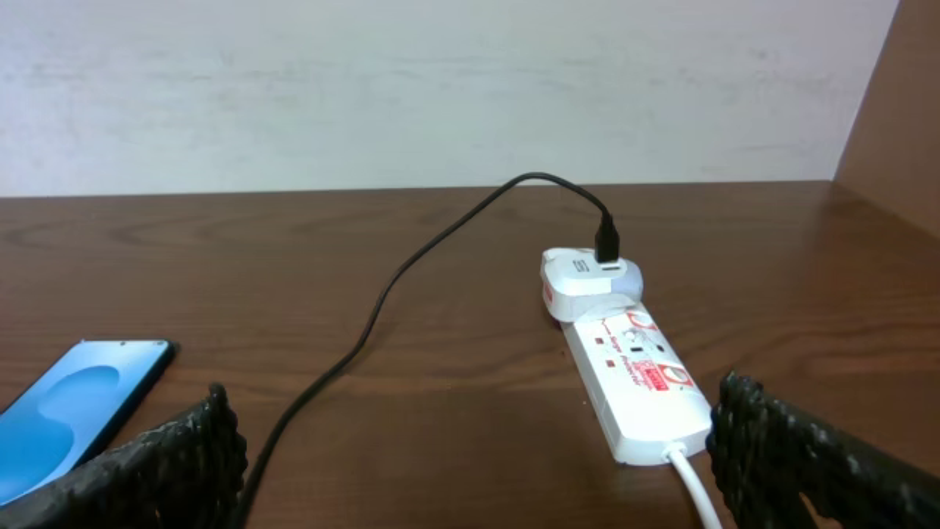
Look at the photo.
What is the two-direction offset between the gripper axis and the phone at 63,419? left 24.8 centimeters, down 13.7 centimeters
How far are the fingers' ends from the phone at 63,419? around 32.1 centimeters
